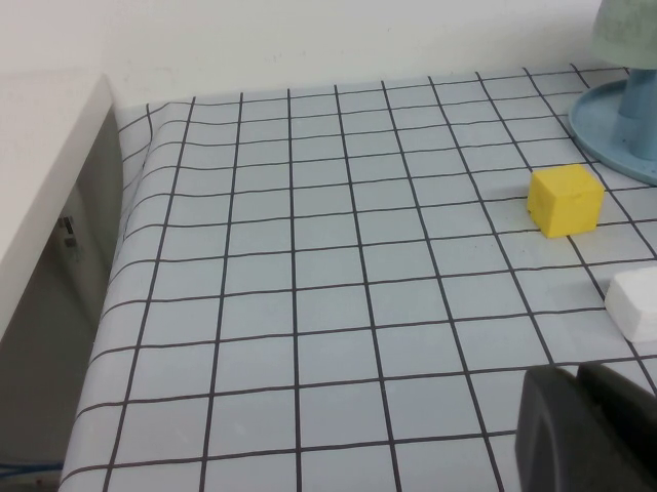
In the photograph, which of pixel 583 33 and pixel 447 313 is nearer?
pixel 447 313

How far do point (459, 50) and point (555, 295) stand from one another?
14.90 inches

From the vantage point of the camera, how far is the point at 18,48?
673mm

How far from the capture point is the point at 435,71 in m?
0.725

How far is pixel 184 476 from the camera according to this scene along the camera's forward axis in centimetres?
34.2

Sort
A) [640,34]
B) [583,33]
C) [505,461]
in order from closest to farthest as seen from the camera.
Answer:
[505,461] → [640,34] → [583,33]

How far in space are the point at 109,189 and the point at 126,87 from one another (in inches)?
4.58

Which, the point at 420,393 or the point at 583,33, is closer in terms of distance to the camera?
the point at 420,393

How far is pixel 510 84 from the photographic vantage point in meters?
0.700

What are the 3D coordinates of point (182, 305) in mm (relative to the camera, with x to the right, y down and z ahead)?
(-107, 39, 447)

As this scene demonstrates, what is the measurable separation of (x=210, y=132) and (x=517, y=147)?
309 mm

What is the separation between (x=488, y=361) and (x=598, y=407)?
0.303 metres

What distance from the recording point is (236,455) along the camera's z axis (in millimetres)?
349

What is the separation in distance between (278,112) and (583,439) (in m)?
0.625

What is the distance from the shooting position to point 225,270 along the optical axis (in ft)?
1.567

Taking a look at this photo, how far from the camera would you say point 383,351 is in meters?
0.403

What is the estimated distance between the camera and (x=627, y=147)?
0.576 meters

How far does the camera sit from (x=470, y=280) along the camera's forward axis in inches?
17.83

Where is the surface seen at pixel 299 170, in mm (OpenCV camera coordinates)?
(-30, -76, 584)

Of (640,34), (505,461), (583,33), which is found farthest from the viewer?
(583,33)

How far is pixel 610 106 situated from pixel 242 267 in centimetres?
41.7

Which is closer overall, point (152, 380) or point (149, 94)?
point (152, 380)

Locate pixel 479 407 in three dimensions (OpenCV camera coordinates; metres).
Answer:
(0.086, 0.091, 0.366)
